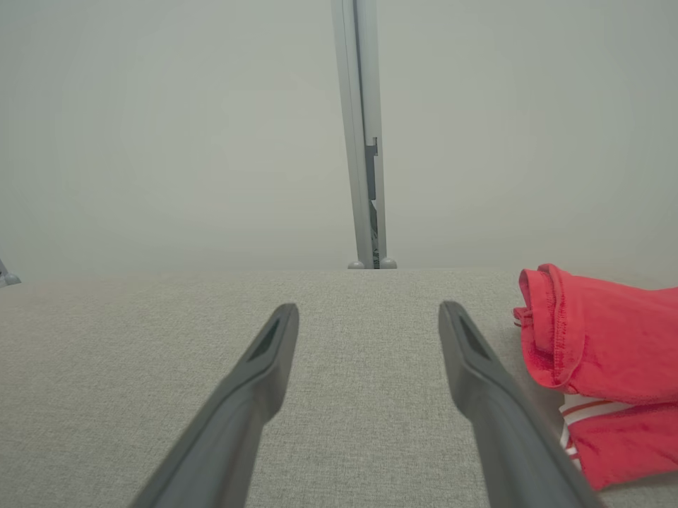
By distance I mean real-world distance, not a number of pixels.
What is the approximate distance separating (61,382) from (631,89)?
0.908 meters

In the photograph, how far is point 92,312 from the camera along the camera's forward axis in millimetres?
453

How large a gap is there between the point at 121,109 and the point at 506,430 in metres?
0.903

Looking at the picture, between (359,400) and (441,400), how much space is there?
64 millimetres

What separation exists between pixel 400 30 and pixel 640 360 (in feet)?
2.063

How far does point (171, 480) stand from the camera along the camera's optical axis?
55mm

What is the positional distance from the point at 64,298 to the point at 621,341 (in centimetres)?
65.8

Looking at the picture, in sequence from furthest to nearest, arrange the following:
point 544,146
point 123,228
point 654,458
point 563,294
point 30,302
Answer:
point 123,228 > point 544,146 > point 30,302 > point 563,294 > point 654,458

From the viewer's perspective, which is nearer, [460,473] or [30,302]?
[460,473]

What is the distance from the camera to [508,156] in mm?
666

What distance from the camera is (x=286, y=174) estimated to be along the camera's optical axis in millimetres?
757

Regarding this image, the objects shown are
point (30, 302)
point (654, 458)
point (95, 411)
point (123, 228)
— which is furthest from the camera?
point (123, 228)

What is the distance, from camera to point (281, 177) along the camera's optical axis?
0.761 metres

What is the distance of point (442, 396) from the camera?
0.859 feet

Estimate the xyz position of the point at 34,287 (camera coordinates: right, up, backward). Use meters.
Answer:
(-0.500, -0.056, -0.589)

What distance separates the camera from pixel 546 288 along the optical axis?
0.258 metres

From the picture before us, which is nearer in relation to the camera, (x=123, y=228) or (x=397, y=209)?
(x=397, y=209)

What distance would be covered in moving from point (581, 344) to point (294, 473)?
0.208 metres

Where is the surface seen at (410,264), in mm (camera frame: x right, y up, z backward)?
(167, -25, -803)

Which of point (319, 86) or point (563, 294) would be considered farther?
point (319, 86)

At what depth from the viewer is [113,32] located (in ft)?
2.286

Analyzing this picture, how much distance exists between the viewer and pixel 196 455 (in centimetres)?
6.0

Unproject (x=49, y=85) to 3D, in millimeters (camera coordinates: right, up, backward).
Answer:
(-593, 346, -755)
